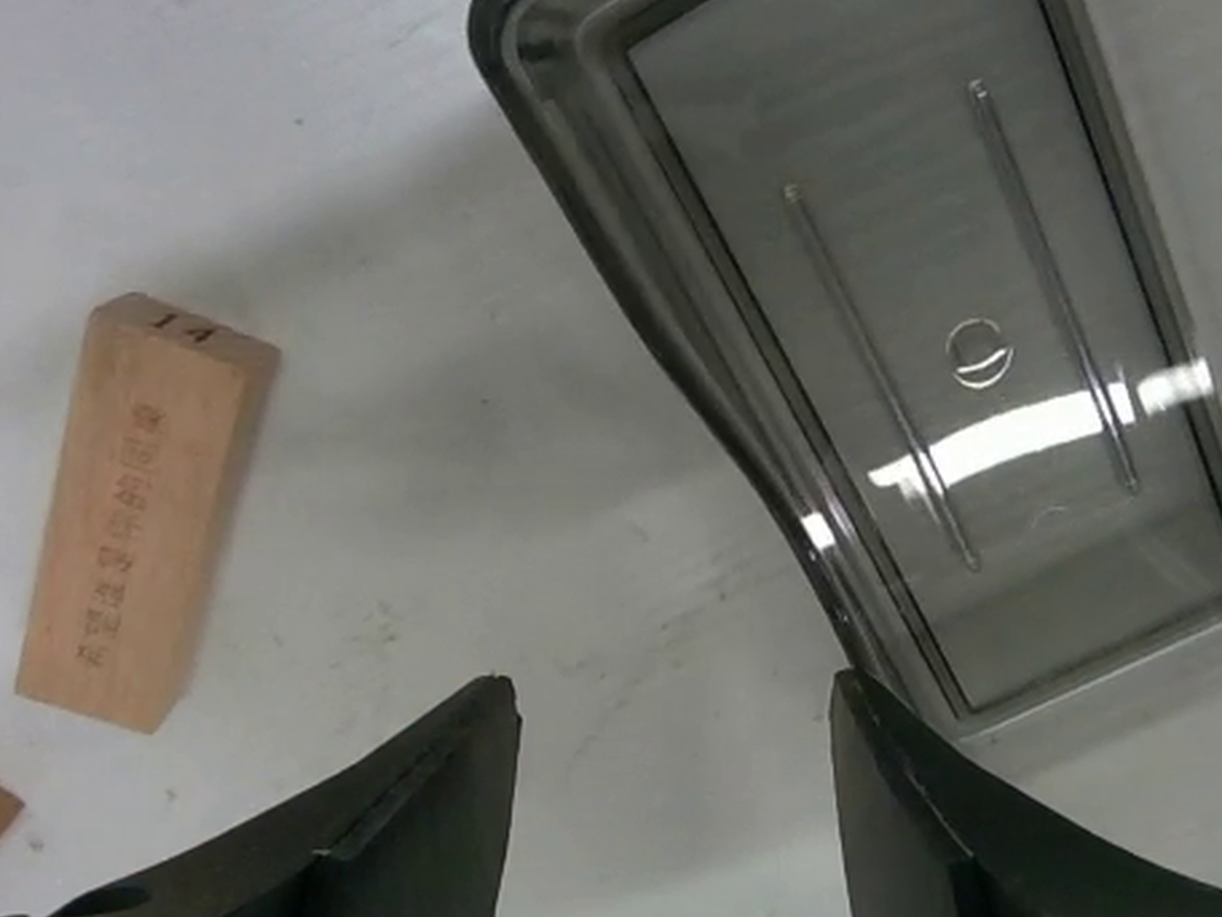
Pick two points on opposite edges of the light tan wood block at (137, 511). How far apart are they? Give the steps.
True size: about 2.6 cm
Opposite edges: (55, 488), (220, 535)
Size in pixels = sqrt((220 - 55)^2 + (535 - 488)^2) = 172 px
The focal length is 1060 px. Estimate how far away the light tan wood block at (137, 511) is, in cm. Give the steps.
Distance = focal length * true size / size in pixels = 1060 * 2.6 / 172 = 16.0 cm
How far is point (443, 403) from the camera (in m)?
0.181
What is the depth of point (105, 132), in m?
0.159
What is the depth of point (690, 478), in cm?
18.9
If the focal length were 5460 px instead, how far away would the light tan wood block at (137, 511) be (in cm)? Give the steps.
Distance = focal length * true size / size in pixels = 5460 * 2.6 / 172 = 82.5 cm
